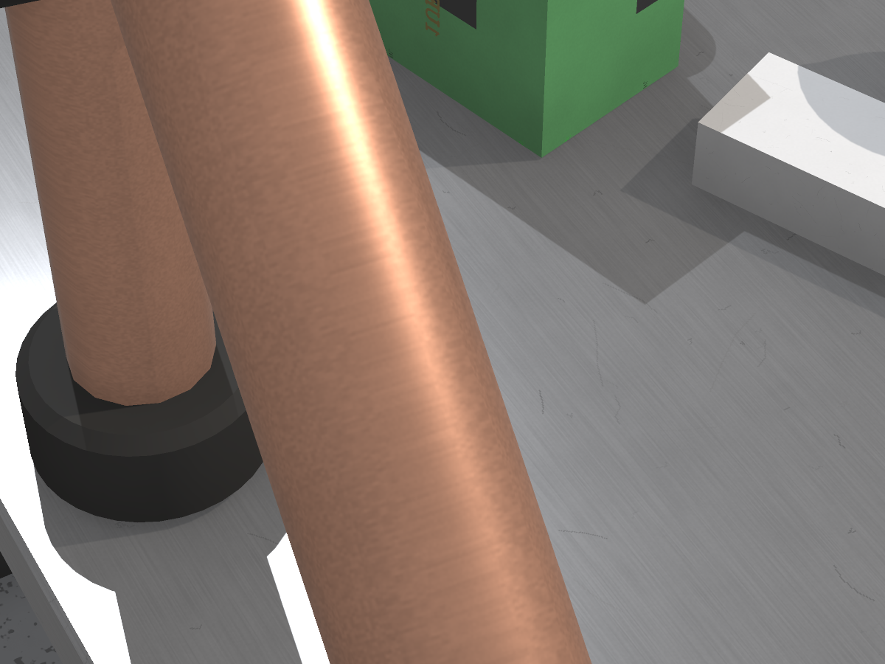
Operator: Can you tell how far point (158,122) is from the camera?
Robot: 359mm
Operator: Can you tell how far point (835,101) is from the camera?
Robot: 697mm
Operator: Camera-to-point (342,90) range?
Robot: 351mm
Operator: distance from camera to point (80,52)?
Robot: 512mm
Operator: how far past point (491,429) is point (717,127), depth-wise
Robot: 335mm
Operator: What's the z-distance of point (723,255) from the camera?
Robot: 687mm
